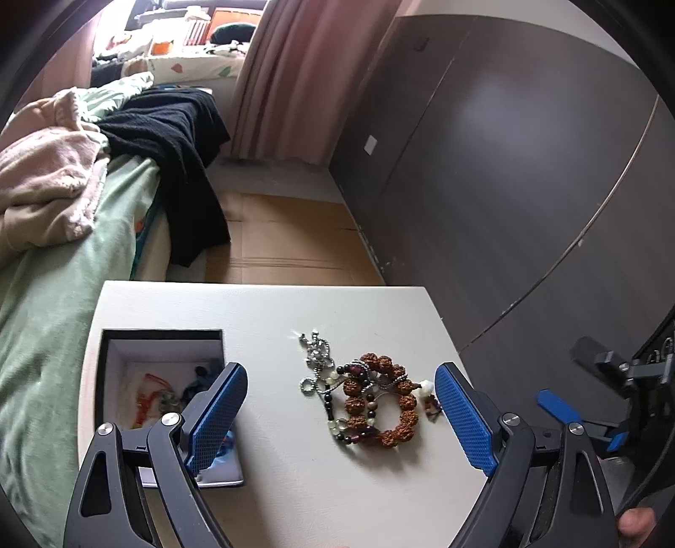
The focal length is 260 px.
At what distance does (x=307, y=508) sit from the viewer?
0.157 metres

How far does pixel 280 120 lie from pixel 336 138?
0.368 metres

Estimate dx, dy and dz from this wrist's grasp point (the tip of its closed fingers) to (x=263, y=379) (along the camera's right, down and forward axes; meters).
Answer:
(-0.069, 0.044, 0.091)

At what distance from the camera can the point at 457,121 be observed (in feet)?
2.134

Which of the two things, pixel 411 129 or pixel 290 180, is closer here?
pixel 411 129

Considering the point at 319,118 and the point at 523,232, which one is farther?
the point at 319,118

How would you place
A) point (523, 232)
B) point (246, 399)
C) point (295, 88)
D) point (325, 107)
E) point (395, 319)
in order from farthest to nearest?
1. point (325, 107)
2. point (295, 88)
3. point (523, 232)
4. point (395, 319)
5. point (246, 399)

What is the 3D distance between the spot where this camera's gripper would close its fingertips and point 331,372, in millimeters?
112

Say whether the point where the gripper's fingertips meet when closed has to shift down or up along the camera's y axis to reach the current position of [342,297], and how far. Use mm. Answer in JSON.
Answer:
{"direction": "up", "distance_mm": 29}

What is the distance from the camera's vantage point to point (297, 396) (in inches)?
8.75

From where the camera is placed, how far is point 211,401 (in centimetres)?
7.8

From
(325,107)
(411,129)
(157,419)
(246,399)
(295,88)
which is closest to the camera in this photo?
(157,419)

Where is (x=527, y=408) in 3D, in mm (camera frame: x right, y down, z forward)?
(464, 285, 469)

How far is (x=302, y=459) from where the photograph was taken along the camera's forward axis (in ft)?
0.608

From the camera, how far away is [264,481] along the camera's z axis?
0.162 m

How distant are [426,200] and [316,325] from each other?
72.4 cm

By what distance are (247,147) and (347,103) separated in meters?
0.621

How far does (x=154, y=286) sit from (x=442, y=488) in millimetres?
371

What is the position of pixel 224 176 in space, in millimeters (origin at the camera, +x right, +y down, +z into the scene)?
(-600, -609, 1168)

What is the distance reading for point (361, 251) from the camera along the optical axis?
1134 millimetres

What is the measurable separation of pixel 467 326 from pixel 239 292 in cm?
63.2

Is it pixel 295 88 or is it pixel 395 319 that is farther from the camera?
pixel 295 88

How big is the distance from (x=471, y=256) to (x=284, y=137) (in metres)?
1.202

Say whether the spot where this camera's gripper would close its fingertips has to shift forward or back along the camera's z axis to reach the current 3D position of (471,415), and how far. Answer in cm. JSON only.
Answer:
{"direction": "back", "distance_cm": 5.7}

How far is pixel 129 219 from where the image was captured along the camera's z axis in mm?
300

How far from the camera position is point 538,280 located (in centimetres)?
47.7

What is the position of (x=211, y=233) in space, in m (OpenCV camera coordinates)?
(-0.426, -0.199, 0.774)
